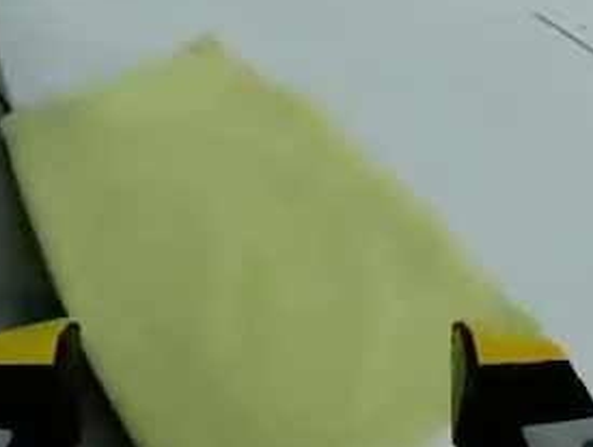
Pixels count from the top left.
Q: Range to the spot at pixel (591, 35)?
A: 46.3 cm.
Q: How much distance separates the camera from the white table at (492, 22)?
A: 45.7 cm.
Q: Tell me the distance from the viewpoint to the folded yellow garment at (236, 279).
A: 25.8 cm.
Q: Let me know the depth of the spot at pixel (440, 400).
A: 22.1 cm.
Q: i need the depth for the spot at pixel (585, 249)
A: 28.3 cm.
